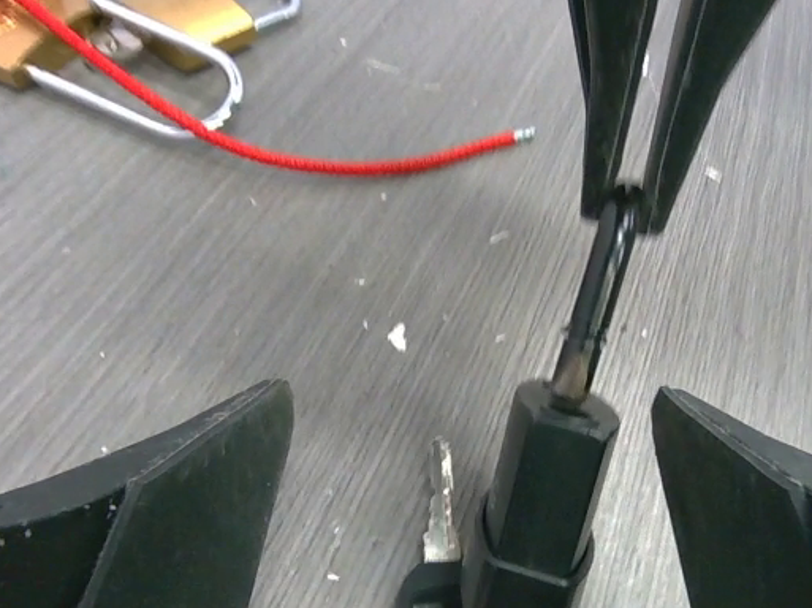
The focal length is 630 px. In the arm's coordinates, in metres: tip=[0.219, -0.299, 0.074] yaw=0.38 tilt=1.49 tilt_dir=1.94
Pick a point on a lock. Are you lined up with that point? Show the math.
Lock: at (13, 41)
Where the gripper would land if lowered vertically: (442, 485)
Error right in the image ~ -0.182 m
Error up in the image ~ 0.159 m
Image right, in the arm's axes = (cos(yaw), sin(yaw)) = (cos(0.38), sin(0.38)) = (0.929, 0.371)
Image up, in the arm's axes = (-sin(yaw), cos(yaw)) = (-0.371, 0.929)
Move = error right * image right + error up * image up = -0.182 * (0.929, 0.371) + 0.159 * (-0.371, 0.929) = (-0.228, 0.080) m
New position = tip + move = (0.219, -0.299) + (-0.228, 0.080) = (-0.009, -0.219) m
Length of the move = sqrt((-0.228)**2 + 0.080**2) = 0.242 m
Lined up (within 0.02 m)? 0.242 >= 0.02, so no
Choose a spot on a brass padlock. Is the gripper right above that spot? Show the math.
Brass padlock: at (192, 5)
Where the gripper would land if lowered vertically: (442, 485)
Error right in the image ~ -0.125 m
Error up in the image ~ 0.200 m
Image right, in the arm's axes = (cos(yaw), sin(yaw)) = (cos(0.38), sin(0.38)) = (0.929, 0.371)
Image up, in the arm's axes = (-sin(yaw), cos(yaw)) = (-0.371, 0.929)
Move = error right * image right + error up * image up = -0.125 * (0.929, 0.371) + 0.200 * (-0.371, 0.929) = (-0.190, 0.139) m
New position = tip + move = (0.219, -0.299) + (-0.190, 0.139) = (0.029, -0.160) m
Length of the move = sqrt((-0.190)**2 + 0.139**2) = 0.235 m
Lined up (within 0.02 m)? 0.235 >= 0.02, so no
